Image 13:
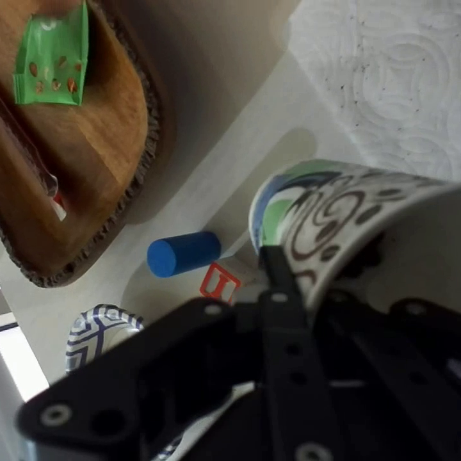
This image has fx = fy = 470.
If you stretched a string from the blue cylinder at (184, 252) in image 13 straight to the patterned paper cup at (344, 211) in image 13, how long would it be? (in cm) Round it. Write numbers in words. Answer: Twenty-two centimetres
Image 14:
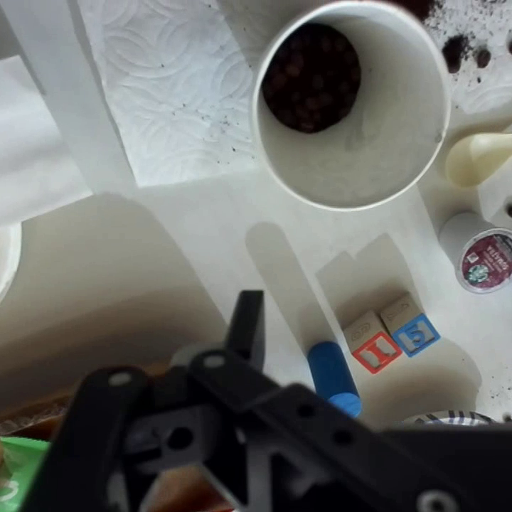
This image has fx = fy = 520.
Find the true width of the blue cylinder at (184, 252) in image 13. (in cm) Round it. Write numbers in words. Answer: Three centimetres
